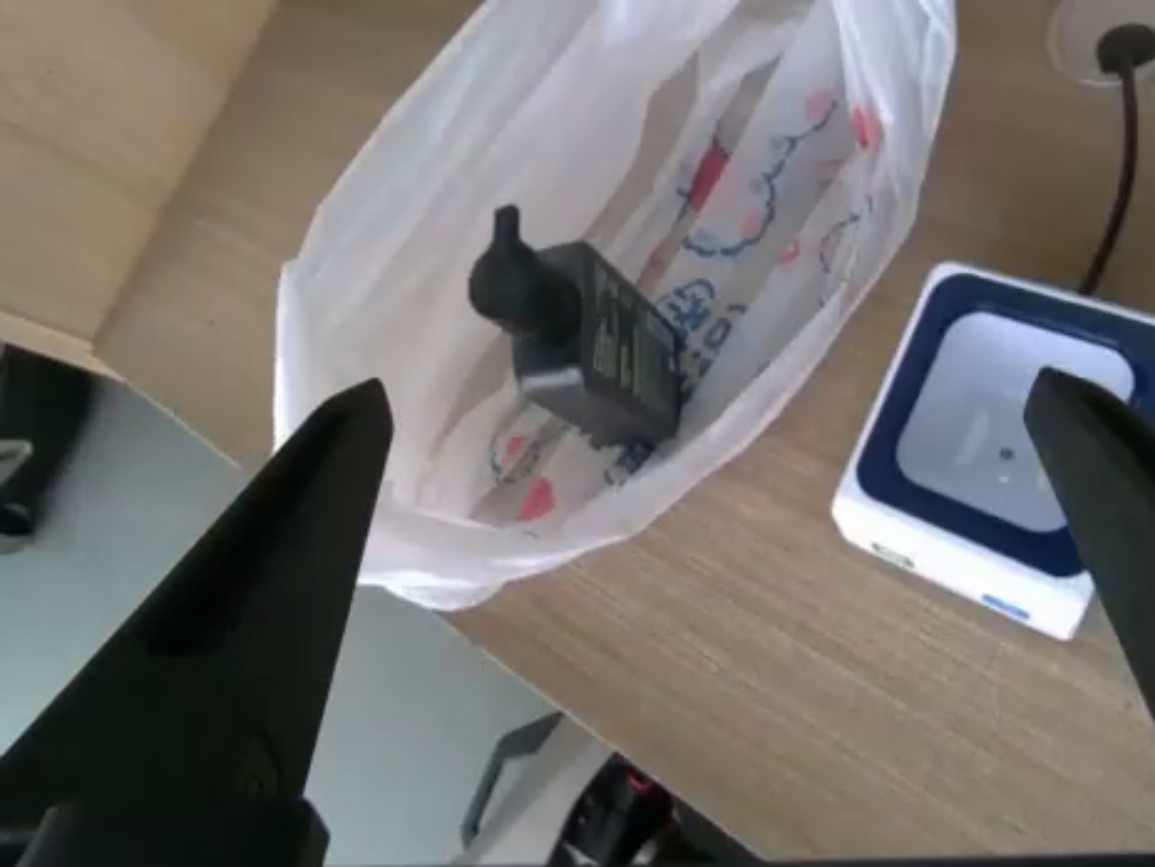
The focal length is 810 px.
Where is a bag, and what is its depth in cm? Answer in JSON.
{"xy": [699, 132], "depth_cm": 43.1}
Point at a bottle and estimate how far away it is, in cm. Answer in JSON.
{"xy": [594, 336], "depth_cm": 32.4}
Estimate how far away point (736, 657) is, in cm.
36.0
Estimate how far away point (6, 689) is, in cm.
165.4
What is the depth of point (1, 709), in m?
1.643
